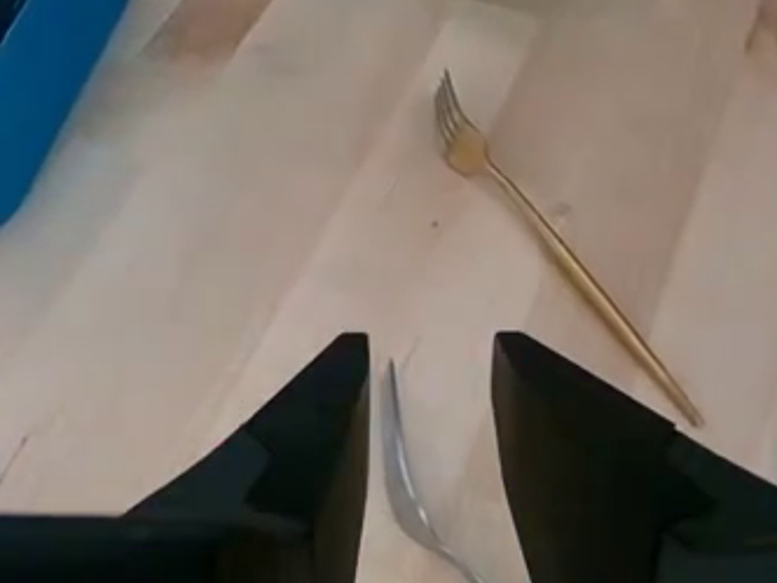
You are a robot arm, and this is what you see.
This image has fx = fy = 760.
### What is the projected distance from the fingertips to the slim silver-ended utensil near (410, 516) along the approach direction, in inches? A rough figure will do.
5in

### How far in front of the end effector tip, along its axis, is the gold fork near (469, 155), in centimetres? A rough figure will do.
24cm

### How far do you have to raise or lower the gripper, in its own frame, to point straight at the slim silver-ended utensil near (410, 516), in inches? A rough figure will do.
5in down

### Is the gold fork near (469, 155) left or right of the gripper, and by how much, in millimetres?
39mm right

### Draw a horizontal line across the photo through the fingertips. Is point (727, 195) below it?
no

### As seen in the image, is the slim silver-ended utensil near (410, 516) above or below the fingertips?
below

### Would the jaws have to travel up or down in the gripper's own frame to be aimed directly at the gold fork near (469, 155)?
down

